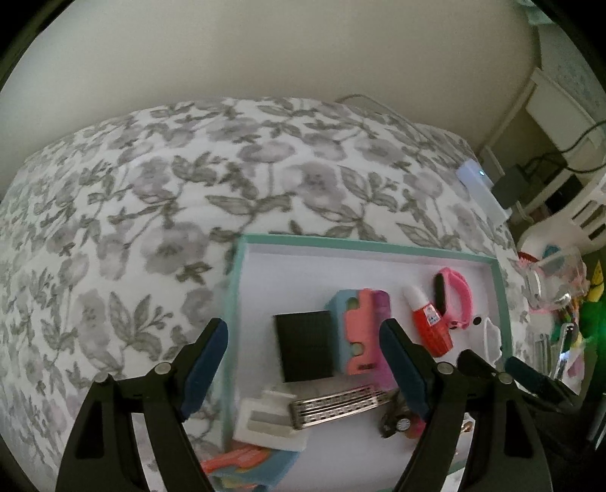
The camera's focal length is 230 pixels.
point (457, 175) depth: 298 mm
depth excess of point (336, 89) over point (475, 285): 117 mm
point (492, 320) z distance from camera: 203 mm
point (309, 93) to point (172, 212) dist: 323 mm
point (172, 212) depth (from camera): 219 mm
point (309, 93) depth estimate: 347 mm
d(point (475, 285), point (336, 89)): 388 mm
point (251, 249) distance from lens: 200 mm
